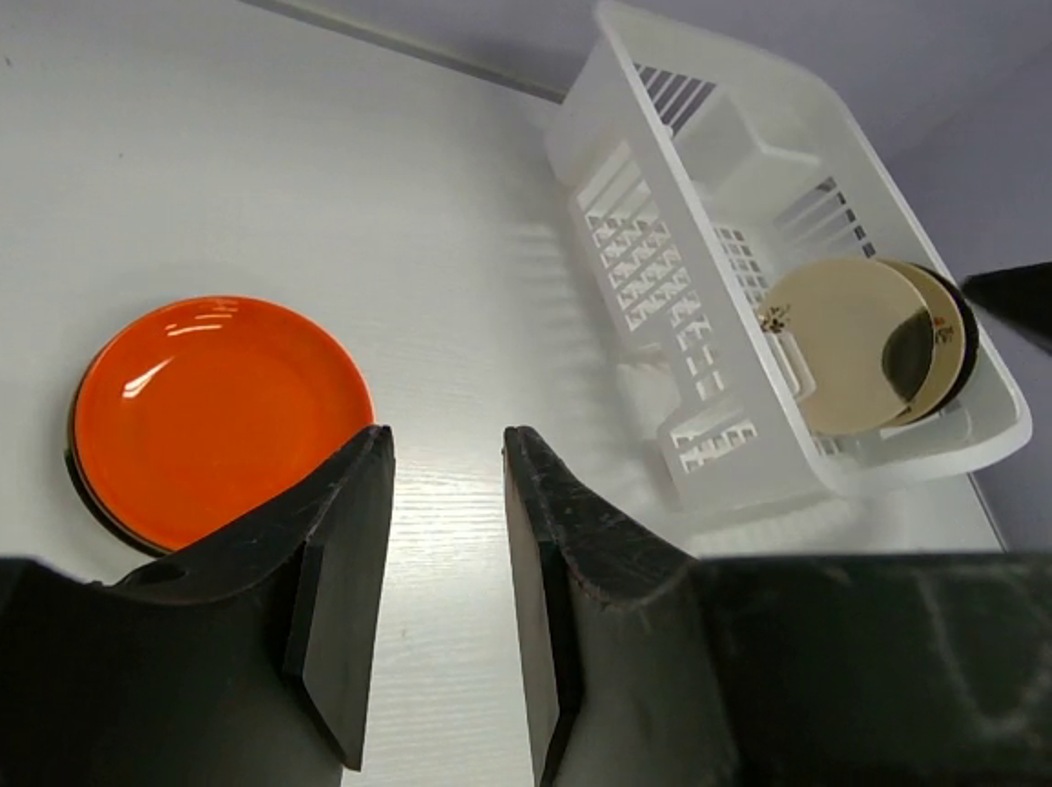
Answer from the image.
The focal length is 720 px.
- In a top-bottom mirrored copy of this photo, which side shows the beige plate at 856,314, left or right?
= right
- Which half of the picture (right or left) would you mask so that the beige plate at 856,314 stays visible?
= left
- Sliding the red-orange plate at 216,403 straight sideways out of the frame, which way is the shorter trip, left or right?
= left
